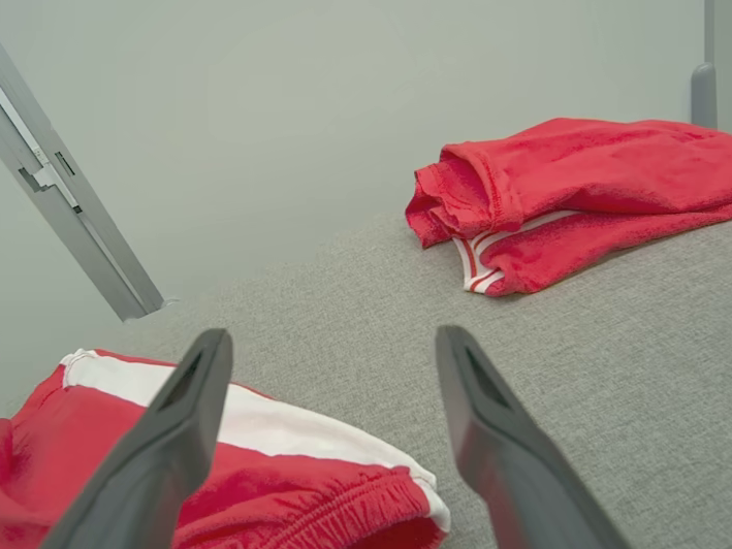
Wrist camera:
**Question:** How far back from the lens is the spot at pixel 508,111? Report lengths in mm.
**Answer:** 809mm

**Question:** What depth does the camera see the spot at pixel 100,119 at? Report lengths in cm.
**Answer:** 65.1cm

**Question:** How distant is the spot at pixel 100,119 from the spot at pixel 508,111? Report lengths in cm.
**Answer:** 58.6cm

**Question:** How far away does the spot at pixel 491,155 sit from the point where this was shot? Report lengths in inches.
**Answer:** 14.9in

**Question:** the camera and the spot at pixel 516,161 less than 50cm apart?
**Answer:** yes

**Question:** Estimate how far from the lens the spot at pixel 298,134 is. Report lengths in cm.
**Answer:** 73.3cm

